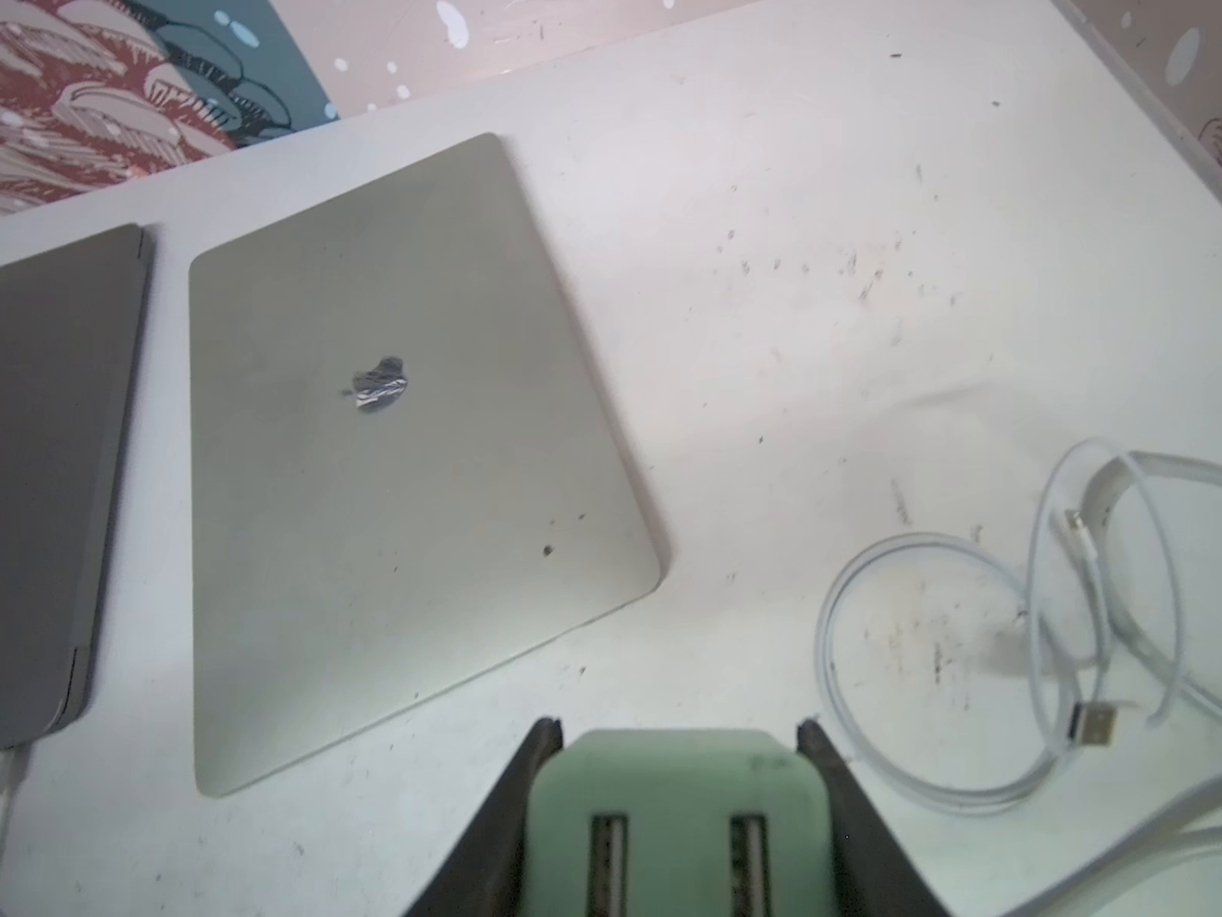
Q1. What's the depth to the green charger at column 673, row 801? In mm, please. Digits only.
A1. 64

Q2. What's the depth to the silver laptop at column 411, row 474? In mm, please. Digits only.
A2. 259

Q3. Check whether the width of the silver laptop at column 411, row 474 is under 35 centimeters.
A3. yes

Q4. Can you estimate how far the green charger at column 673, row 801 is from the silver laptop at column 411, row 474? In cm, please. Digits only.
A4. 23.7

